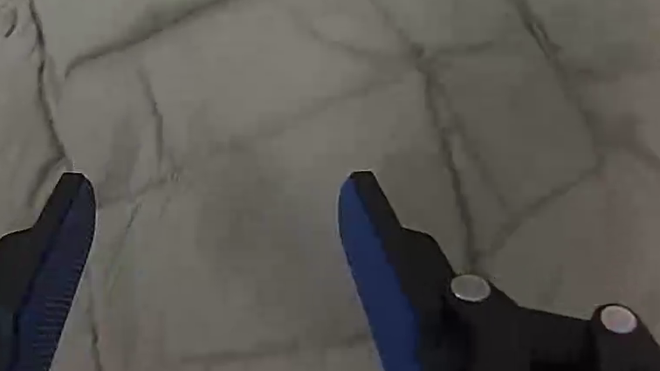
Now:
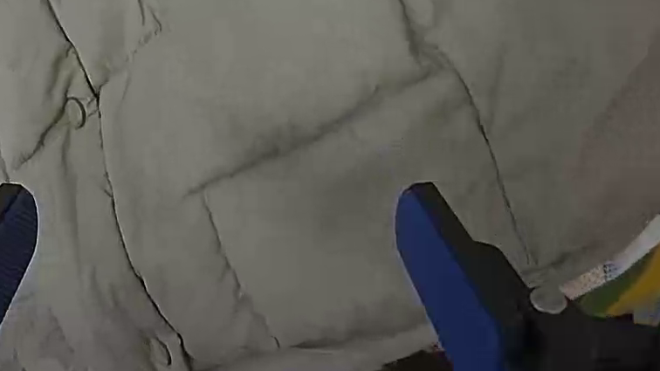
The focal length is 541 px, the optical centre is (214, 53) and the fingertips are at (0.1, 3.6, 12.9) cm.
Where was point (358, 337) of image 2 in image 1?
out of view
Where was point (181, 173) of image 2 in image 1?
[182, 338]
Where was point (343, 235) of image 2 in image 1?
out of view
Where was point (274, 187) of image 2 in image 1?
out of view
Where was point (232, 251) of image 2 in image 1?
out of view
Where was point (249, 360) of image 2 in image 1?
out of view
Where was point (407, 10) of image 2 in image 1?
[470, 233]
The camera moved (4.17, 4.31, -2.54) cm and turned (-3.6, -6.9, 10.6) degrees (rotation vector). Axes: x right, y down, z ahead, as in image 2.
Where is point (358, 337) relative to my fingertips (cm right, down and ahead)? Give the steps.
Match in image 1: out of view, so can't triangulate
Depth by eye ≈ 15.7 cm
Right of the camera ≈ 4.8 cm
Down from the camera ≈ 9.4 cm
Offset = (right, down, depth) - fingertips = (4.8, 9.4, 15.7) - (0.1, 3.6, 12.9) = (4.7, 5.8, 2.8) cm
Between the fingers? no
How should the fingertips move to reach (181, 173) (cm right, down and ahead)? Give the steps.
Match in image 1: (182, 338)
Lens distortion: too large to triangulate
Depth by eye ≈ 21.0 cm
Right of the camera = (x - centre x) * depth / focal length = (181 - 214) * 21.0 / 541 = -1.3 cm
Down from the camera = (y - centre y) * depth / focal length = (173 - 53) * 21.0 / 541 = 4.7 cm
Offset = (right, down, depth) - fingertips = (-1.3, 4.7, 21.0) - (0.1, 3.6, 12.9) = (-1.4, 1.1, 8.1) cm
Between the fingers? no
